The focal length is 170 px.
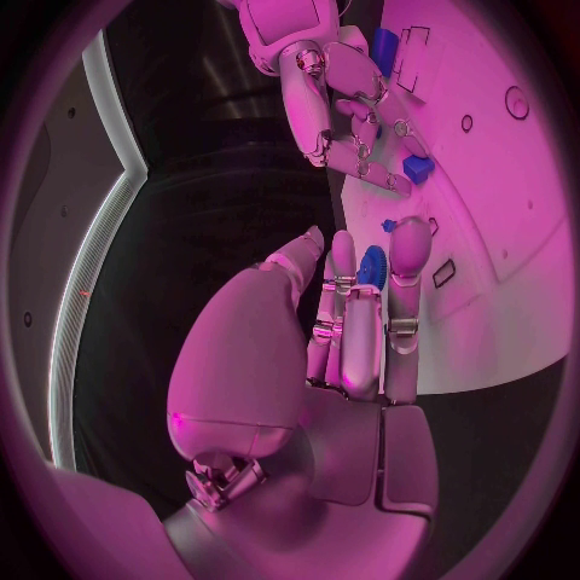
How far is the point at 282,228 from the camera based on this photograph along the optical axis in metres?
0.67

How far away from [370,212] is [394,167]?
8.2 cm

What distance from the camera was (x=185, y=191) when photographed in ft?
2.60

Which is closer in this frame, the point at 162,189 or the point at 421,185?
the point at 421,185

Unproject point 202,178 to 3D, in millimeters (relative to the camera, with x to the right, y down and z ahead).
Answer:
(-553, -547, 821)

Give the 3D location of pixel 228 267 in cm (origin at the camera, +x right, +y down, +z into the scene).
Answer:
(-25.1, -6.8, 61.3)

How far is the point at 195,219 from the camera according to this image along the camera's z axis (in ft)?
2.32

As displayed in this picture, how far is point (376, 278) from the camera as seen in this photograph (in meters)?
0.20

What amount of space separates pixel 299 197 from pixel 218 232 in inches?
15.68

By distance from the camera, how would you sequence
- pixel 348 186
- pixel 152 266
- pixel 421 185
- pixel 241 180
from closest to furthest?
pixel 421 185, pixel 348 186, pixel 152 266, pixel 241 180

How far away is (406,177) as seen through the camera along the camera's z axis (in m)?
0.14

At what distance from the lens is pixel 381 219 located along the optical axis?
209 millimetres

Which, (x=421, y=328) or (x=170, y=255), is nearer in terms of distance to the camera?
(x=421, y=328)

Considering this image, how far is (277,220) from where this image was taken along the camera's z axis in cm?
68.2

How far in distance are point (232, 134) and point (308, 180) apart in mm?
674

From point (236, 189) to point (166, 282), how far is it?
50.7 centimetres

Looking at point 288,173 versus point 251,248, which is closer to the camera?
point 251,248

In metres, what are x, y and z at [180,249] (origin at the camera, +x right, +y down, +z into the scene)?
(-0.525, -0.149, 0.650)

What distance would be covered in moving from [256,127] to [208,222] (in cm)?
69.0

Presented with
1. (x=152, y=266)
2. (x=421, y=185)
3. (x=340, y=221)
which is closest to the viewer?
(x=421, y=185)

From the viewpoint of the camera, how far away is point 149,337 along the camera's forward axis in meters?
0.51

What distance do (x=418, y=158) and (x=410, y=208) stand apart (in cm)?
4.4

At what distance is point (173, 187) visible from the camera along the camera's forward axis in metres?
0.82
